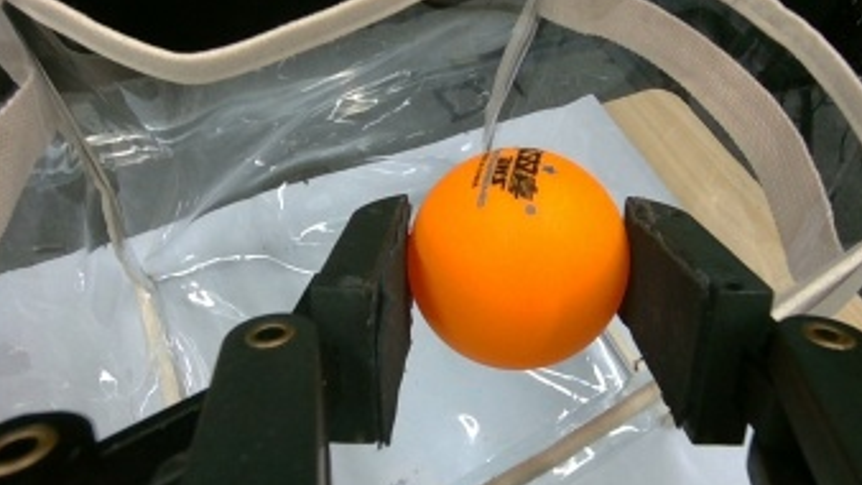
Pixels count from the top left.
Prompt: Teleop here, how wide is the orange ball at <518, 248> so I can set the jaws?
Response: It measures about 0.033 m.

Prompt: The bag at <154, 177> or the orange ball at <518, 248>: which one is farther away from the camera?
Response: The bag, it's more distant.

